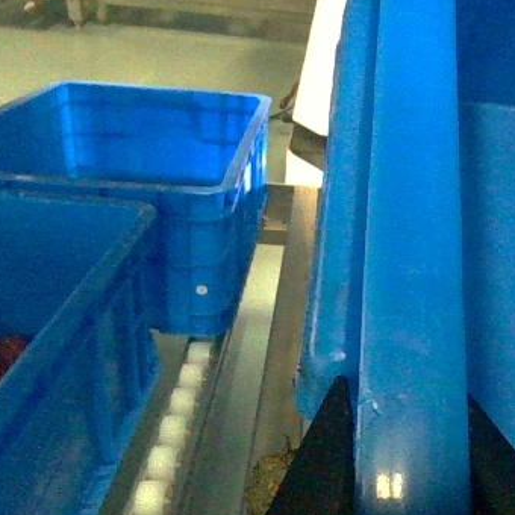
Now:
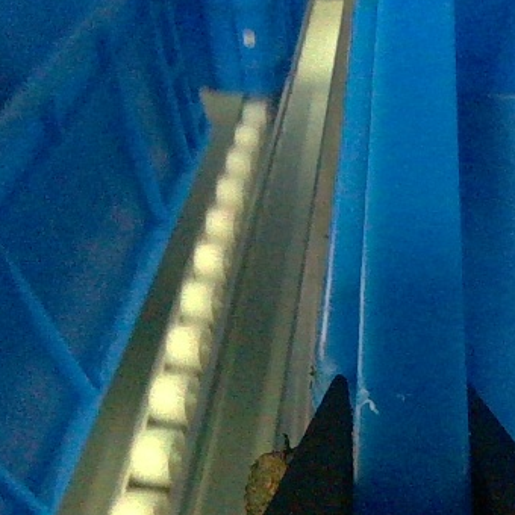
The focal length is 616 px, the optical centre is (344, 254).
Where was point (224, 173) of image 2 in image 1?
[169, 410]
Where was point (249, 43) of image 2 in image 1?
[201, 295]
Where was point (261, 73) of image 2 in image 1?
[208, 319]
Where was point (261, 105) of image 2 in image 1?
[206, 345]
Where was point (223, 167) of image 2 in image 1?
[167, 404]
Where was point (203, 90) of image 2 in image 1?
[155, 332]
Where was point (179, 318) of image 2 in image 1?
out of view
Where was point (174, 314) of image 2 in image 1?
out of view
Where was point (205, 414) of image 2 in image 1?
out of view
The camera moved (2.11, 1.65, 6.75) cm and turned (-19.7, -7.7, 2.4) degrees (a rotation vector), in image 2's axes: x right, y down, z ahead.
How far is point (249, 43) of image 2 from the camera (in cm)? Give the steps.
In image 1: (201, 295)
Lens distortion: small
With the camera's turn undone = (201, 295) rotated by (19.7, 7.7, -2.4) degrees = (281, 84)
Shift in y = 84 - 43 = 41 px
Pixels from centre = 84 - 254 = -170 px
Depth = (focal length · move down - pixels from centre · move ahead) / shift = (616 · 1.65 - (-170) · 6.75) / 41 = (1016.4 - (-1147.5)) / 41 = 2163.9 / 41 = 52.8 cm
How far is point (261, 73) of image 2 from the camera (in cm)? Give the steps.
In image 1: (208, 319)
Lens distortion: small
With the camera's turn undone = (208, 319) rotated by (19.7, 7.7, -2.4) degrees = (290, 109)
Shift in y = 109 - 73 = 36 px
Pixels from centre = 109 - 254 = -145 px
Depth = (focal length · move down - pixels from centre · move ahead) / shift = (616 · 1.65 - (-145) · 6.75) / 36 = (1016.4 - (-978.75)) / 36 = 1995.15 / 36 = 55.4 cm
